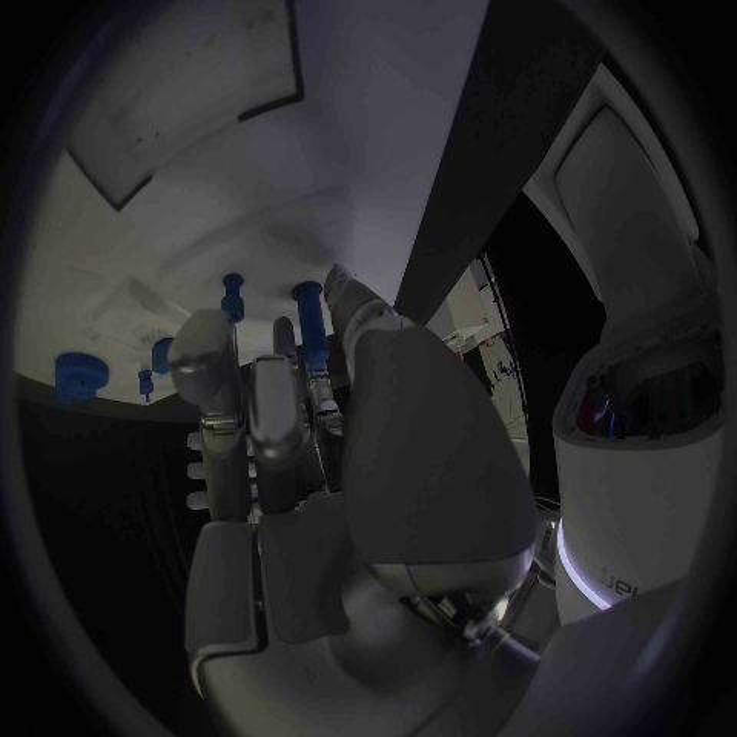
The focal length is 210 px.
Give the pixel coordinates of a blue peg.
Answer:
(309, 326)

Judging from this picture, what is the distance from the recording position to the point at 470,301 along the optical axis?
5.184ft

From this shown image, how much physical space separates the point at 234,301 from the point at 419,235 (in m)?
0.120

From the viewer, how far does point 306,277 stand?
0.413ft

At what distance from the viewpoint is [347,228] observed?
0.101 metres

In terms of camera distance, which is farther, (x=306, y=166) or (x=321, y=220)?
(x=321, y=220)

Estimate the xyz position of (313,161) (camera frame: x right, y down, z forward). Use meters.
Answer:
(-0.019, -0.062, 0.062)

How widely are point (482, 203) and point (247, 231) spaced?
0.145 metres

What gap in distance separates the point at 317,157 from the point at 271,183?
0.066ft

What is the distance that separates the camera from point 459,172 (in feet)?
0.275

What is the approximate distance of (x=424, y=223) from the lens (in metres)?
0.117

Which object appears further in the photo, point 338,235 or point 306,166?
point 338,235

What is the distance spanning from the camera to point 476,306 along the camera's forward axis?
5.321 ft

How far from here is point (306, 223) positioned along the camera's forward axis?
0.290ft

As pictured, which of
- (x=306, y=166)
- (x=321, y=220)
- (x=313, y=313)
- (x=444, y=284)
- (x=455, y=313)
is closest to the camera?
(x=306, y=166)

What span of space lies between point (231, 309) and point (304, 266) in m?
0.048

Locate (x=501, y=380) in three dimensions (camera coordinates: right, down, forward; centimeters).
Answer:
(248.5, 16.8, 325.0)

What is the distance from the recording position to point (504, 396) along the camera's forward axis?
330.1cm
